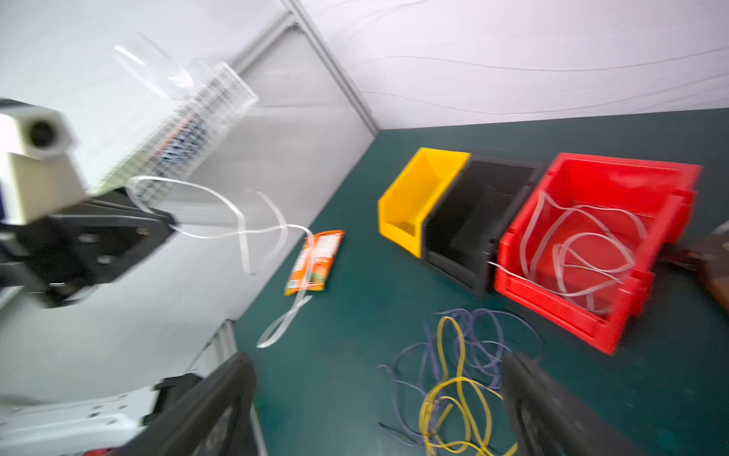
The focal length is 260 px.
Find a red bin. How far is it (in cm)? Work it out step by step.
Pixel: (649, 189)
Opposite edges: (546, 317), (637, 159)
Span in pixels = √((637 - 546)² + (317 - 159)²) = 182 px
Real span ≈ 19.2 cm
Depth = focal length · real span / span in pixels = 260 · 19.2 / 182 = 27.4 cm
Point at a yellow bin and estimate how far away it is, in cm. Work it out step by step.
Pixel: (406, 205)
Opposite edges: (393, 241), (438, 149)
Span in pixels = √((438 - 393)² + (241 - 149)²) = 102 px
Real span ≈ 18.8 cm
Depth = focal length · real span / span in pixels = 260 · 18.8 / 102 = 47.9 cm
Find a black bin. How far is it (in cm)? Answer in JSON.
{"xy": [472, 216], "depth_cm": 45.5}
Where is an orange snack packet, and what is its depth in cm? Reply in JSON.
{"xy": [327, 239], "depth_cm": 63.3}
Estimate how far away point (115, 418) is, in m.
0.365
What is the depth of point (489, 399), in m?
0.296
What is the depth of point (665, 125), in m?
0.376
